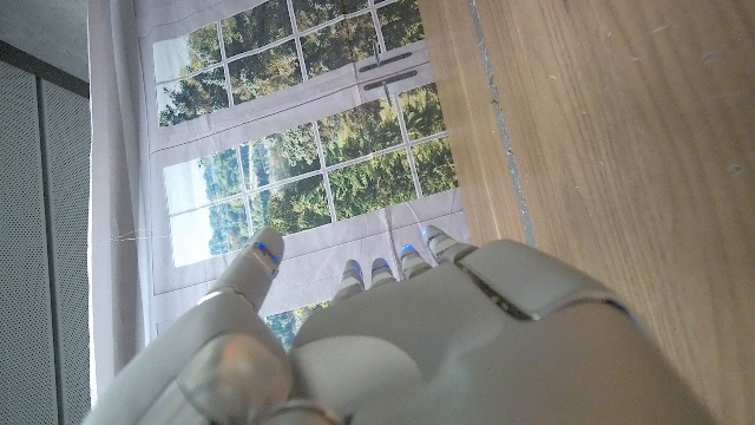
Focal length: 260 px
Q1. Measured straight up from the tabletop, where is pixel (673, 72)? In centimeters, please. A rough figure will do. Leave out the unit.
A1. 0

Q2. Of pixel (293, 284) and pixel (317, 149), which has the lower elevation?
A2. pixel (317, 149)

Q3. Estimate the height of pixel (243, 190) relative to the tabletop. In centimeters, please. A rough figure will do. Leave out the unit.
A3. 48

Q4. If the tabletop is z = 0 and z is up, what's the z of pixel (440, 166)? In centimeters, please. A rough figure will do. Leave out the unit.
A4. 3

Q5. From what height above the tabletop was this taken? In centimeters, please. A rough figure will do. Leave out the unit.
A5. 14

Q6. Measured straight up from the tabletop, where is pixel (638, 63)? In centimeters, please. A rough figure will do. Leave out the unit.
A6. 0

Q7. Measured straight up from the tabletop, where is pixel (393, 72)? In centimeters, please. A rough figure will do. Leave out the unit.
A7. 9

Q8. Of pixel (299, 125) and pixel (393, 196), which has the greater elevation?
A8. pixel (299, 125)

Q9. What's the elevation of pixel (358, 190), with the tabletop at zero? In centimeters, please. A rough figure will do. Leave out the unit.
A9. 22

